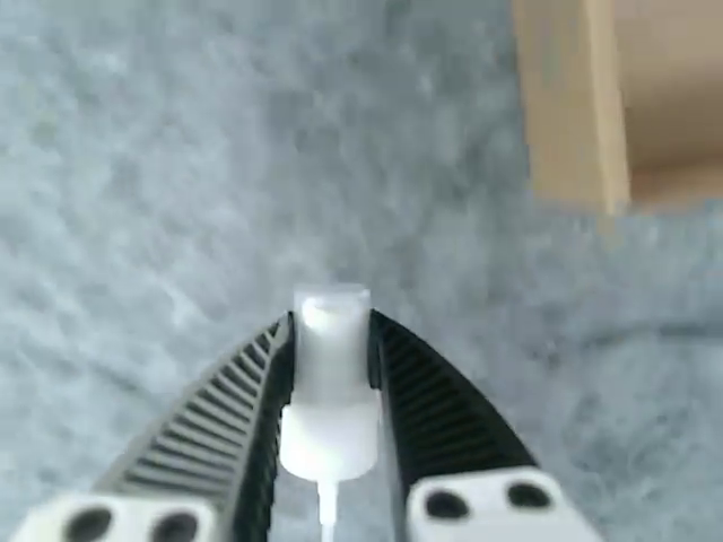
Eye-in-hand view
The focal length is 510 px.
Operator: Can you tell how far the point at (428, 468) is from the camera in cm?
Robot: 8.6 cm
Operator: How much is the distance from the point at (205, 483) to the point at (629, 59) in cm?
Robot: 17.0 cm
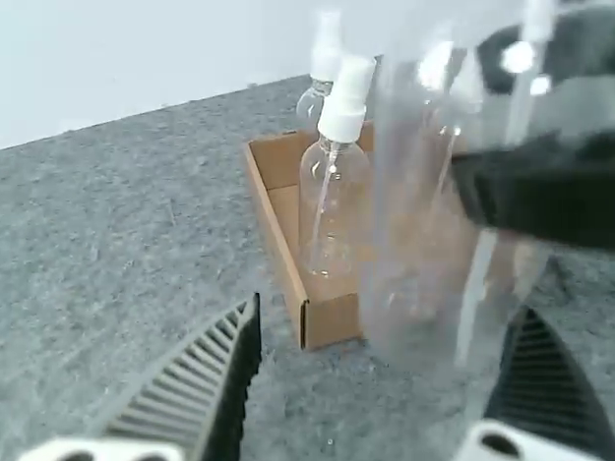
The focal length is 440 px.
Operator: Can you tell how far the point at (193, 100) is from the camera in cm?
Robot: 49.8 cm
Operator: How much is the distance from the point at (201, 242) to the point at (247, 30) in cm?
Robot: 26.3 cm
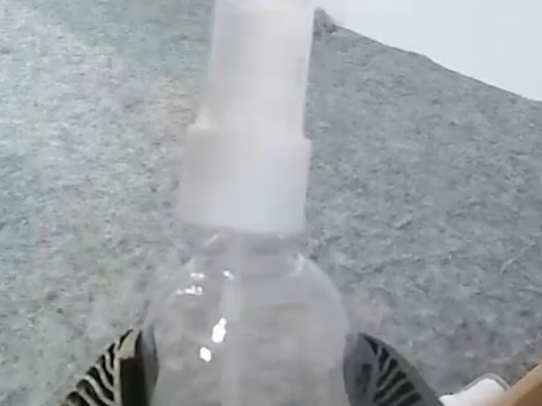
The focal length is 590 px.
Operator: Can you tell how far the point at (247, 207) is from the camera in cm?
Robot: 12.4 cm
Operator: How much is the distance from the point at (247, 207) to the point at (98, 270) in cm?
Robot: 22.1 cm
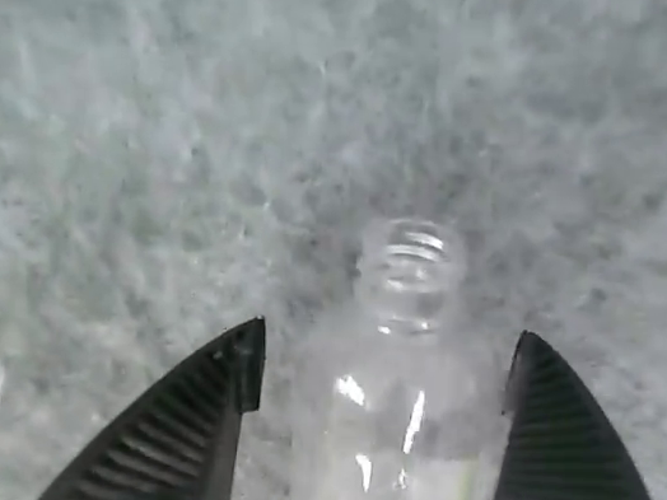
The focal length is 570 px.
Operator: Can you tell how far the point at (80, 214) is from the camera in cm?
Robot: 12.5 cm
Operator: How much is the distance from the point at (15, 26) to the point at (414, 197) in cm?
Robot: 8.6 cm
